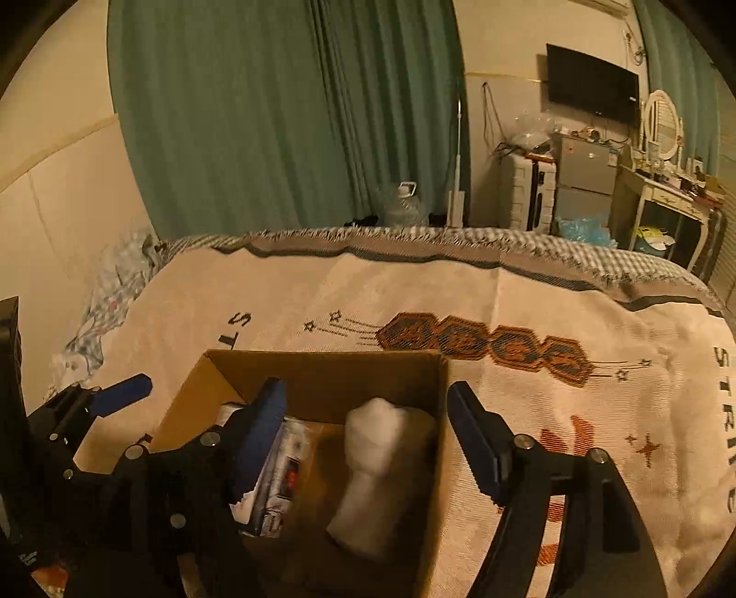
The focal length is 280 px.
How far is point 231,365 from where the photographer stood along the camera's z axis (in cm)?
23.6

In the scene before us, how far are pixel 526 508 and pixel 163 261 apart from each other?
857 mm

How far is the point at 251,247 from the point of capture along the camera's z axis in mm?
545

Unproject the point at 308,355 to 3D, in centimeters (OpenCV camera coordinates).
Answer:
(-4.4, 3.5, 20.5)

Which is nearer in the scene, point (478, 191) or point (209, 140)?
point (209, 140)

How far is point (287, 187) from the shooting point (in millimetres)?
1358

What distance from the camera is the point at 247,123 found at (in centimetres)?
99.9

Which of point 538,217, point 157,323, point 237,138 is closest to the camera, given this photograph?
point 157,323

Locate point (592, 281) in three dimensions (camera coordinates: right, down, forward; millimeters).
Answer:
(349, -42, 336)

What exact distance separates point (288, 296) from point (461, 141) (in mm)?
1778

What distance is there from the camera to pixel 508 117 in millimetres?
1341

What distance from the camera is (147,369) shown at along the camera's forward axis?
1.010 feet

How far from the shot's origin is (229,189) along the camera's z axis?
101.7 centimetres

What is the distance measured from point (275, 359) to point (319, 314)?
16.6 centimetres

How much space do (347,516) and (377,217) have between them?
2.12m

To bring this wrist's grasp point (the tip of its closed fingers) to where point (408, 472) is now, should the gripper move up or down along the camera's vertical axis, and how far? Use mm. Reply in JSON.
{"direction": "down", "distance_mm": 85}

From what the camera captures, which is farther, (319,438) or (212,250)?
(212,250)

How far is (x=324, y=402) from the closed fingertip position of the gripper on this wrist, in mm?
125

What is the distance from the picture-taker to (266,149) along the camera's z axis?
1150mm

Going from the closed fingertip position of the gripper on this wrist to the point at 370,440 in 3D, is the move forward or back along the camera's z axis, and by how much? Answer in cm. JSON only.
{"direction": "forward", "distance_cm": 6.3}

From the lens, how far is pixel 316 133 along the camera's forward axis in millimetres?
1514

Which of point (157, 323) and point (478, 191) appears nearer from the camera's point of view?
point (157, 323)

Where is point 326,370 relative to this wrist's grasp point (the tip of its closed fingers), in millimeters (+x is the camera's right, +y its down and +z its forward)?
(-32, 10, 81)

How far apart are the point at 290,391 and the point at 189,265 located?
0.43 meters

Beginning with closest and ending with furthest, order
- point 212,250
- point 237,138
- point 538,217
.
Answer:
1. point 212,250
2. point 237,138
3. point 538,217

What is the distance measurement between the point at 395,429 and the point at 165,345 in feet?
1.16

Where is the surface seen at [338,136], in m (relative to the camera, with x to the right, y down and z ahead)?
(-0.211, -1.227, 1.755)
